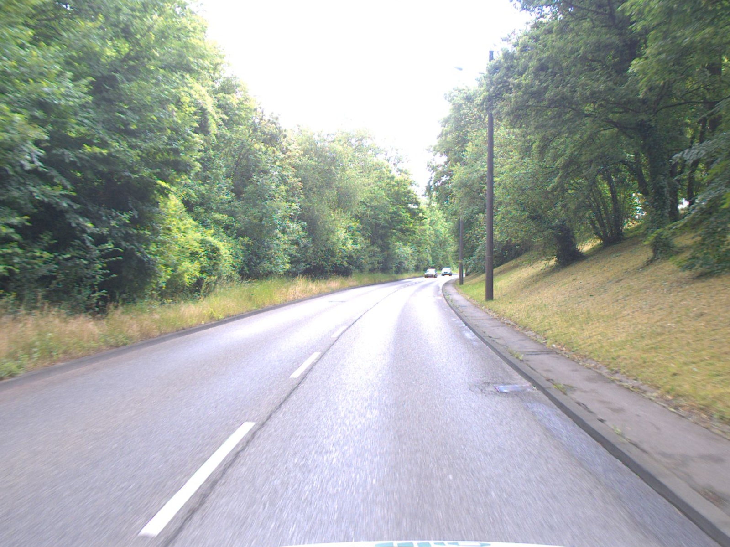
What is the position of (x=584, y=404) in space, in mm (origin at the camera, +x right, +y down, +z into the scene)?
(2367, 1348, 7857)

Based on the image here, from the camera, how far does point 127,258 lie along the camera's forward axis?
16.5 m

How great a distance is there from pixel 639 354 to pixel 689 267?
476 cm

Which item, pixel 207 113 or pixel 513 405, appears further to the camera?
pixel 207 113

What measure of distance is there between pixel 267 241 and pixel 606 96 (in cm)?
1676

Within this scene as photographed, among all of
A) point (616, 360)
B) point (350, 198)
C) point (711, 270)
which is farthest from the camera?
point (350, 198)

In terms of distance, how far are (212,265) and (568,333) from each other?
13.1m

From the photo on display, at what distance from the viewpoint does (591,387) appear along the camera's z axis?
8.90 meters

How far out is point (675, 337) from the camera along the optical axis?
1088cm

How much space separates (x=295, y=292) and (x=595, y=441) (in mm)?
26506

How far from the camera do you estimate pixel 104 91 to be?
14198mm

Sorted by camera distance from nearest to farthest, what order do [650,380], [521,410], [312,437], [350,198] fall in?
[312,437], [521,410], [650,380], [350,198]

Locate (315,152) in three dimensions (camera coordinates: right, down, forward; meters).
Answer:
(-2.91, -6.92, 44.08)

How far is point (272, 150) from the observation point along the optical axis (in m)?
29.9

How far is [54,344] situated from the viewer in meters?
11.0

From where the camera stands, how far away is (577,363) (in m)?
11.1

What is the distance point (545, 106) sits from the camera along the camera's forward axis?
19.3 meters

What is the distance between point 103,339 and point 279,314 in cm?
1171

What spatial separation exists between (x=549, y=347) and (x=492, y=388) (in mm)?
4234

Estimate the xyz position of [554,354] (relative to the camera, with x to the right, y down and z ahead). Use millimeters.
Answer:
(3204, 1300, 12329)

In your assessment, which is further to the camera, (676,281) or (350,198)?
(350,198)

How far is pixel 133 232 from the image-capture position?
15211mm

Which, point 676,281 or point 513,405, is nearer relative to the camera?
point 513,405
